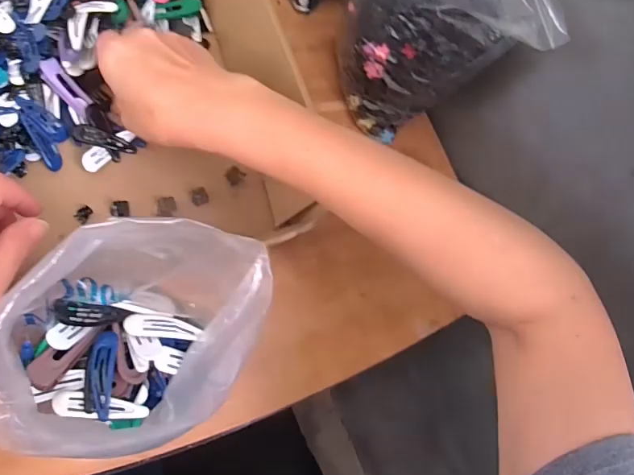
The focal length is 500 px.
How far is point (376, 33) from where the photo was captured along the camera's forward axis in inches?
13.99

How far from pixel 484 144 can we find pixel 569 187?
93 millimetres

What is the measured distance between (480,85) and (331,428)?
26.12 inches

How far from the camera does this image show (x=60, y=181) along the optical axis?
30.0cm

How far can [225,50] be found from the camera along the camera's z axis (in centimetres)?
37.3

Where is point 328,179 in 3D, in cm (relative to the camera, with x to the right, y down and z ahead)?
(0.6, -2.9, 24.6)

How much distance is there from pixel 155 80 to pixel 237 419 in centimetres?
22.2

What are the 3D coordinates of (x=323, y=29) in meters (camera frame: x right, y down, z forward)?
(0.009, -0.190, 0.431)

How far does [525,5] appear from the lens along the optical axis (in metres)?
0.28

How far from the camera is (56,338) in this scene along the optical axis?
21.7 centimetres

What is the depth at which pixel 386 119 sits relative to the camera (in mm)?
411

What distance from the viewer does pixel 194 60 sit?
26.4 centimetres

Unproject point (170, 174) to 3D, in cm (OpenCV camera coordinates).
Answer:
(-10.2, -4.4, 33.6)

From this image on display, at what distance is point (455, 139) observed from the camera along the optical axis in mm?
454

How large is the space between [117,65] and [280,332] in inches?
8.18

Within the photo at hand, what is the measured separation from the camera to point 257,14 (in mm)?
318
